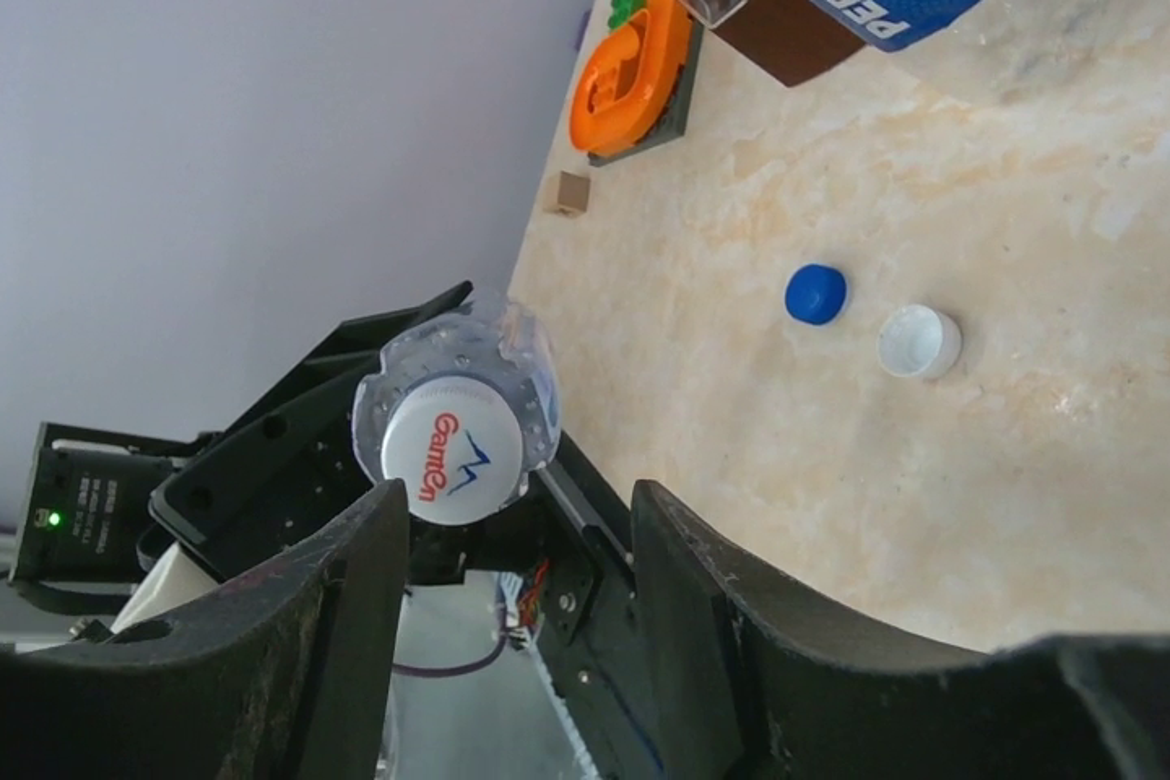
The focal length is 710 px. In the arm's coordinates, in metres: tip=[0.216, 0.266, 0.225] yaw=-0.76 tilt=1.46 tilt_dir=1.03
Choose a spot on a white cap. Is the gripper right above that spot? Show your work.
White cap: at (450, 442)
Where the gripper would land: (1079, 581)
Offset right in the image ~ -0.010 m
Offset up in the image ~ 0.012 m
Image right, in the arm's axes = (cos(yaw), sin(yaw)) = (cos(-0.76), sin(-0.76)) = (0.725, -0.689)
Image up, in the arm's axes = (-sin(yaw), cos(yaw)) = (0.689, 0.725)
Move = offset right * image right + offset up * image up = -0.010 * (0.725, -0.689) + 0.012 * (0.689, 0.725) = (0.001, 0.016) m
Goal = tip + move = (0.216, 0.266) + (0.001, 0.016) = (0.217, 0.282) m
Length of the move = sqrt(0.001**2 + 0.016**2) = 0.016 m
Lined up (within 0.02 m)? 0.016 < 0.02, so yes
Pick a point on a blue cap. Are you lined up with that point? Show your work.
Blue cap: at (814, 299)
Where the gripper would land: (1079, 581)
Offset right in the image ~ -0.068 m
Offset up in the image ~ 0.149 m
Image right, in the arm's axes = (cos(yaw), sin(yaw)) = (cos(-0.76), sin(-0.76)) = (0.725, -0.689)
Image up, in the arm's axes = (-sin(yaw), cos(yaw)) = (0.689, 0.725)
Move = offset right * image right + offset up * image up = -0.068 * (0.725, -0.689) + 0.149 * (0.689, 0.725) = (0.053, 0.155) m
Goal = tip + move = (0.216, 0.266) + (0.053, 0.155) = (0.269, 0.421) m
Length of the move = sqrt(0.053**2 + 0.155**2) = 0.164 m
Lined up (within 0.02 m)? 0.164 >= 0.02, so no
